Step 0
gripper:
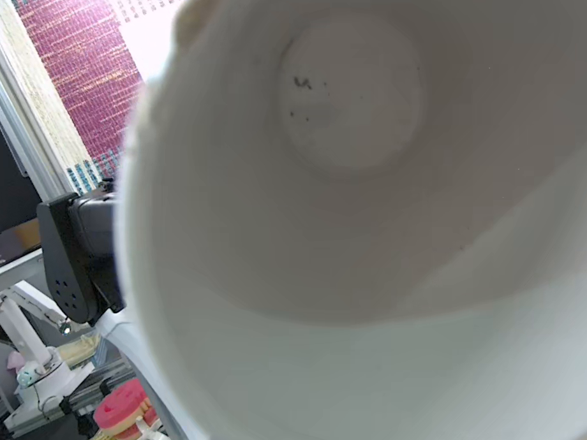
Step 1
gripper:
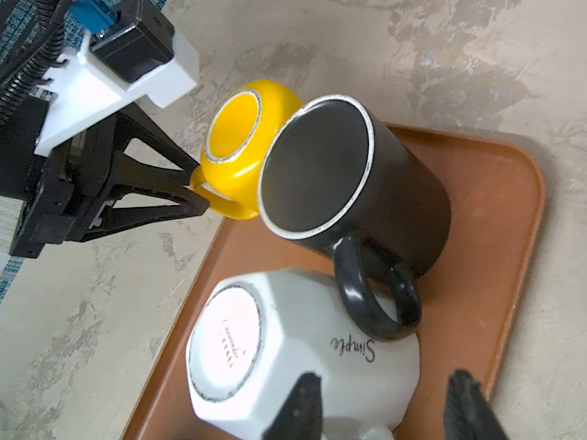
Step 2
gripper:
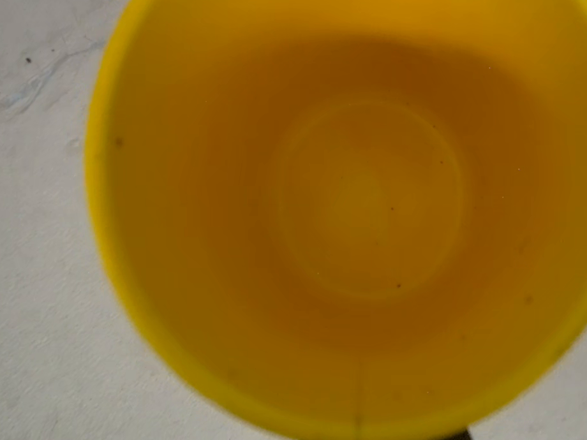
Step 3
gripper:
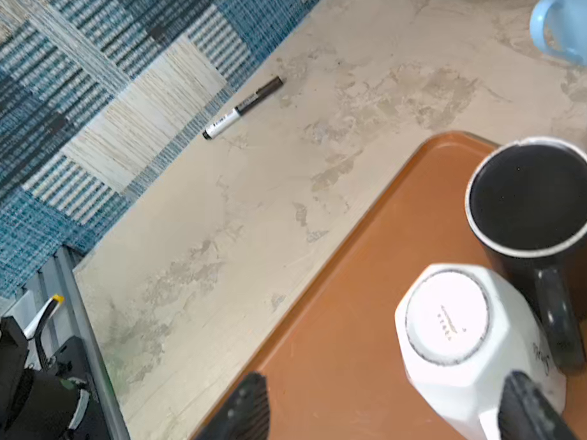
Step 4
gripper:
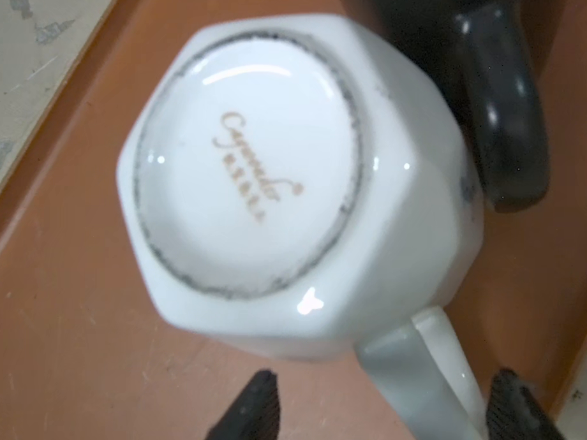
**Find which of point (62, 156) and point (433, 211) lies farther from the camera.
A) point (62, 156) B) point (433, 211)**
A) point (62, 156)

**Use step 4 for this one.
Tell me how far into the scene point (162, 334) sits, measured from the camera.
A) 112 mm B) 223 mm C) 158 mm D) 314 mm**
B) 223 mm

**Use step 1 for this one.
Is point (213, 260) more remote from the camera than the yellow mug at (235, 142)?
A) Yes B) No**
A) Yes

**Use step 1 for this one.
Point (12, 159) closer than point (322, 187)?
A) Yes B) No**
B) No

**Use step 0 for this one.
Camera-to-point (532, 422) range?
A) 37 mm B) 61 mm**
B) 61 mm

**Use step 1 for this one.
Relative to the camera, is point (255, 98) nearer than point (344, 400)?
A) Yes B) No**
B) No

